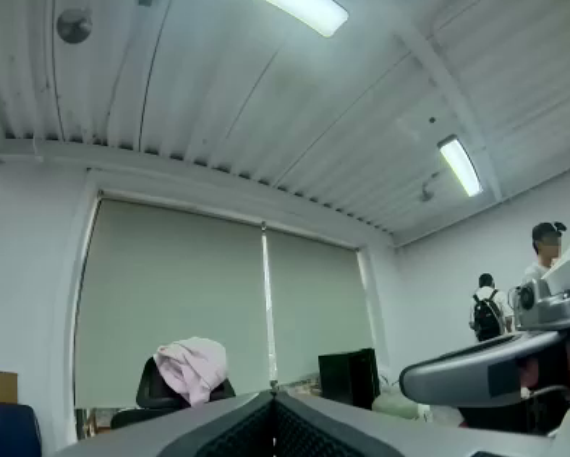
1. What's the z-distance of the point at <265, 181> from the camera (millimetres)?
I'd estimate 2545 millimetres.
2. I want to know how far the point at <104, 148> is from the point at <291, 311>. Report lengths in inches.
99.6 inches or so.
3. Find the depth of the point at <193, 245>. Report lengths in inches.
The camera is 80.9 inches from the point at <193, 245>.
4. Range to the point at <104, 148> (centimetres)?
The depth is 169.8 centimetres.
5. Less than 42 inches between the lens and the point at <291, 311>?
no
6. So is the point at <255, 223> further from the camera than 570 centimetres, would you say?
no
